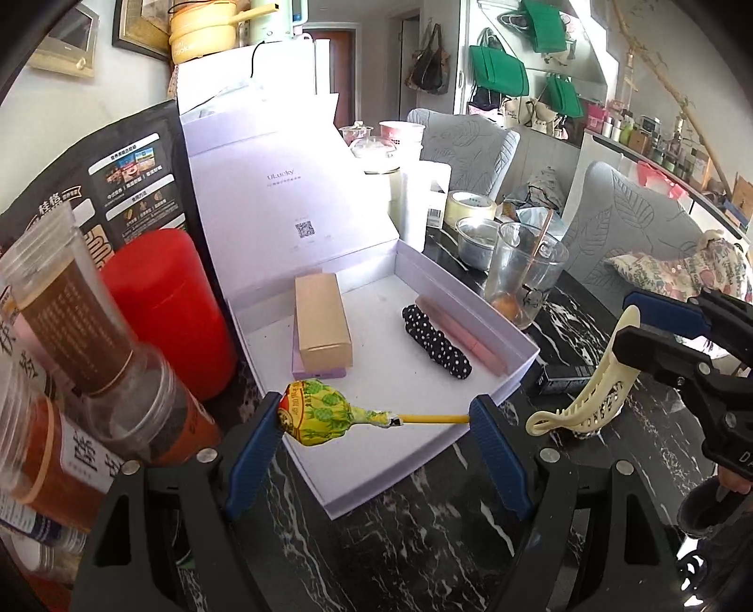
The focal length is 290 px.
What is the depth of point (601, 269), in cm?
48.2
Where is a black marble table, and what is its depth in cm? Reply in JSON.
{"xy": [423, 541], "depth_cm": 16.9}
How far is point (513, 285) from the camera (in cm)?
27.7
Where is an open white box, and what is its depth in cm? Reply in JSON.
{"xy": [513, 337], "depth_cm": 25.5}
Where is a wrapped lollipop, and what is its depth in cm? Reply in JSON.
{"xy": [320, 416], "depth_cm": 9.7}
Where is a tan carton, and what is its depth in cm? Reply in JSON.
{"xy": [322, 324], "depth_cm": 24.9}
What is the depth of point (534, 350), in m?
0.236
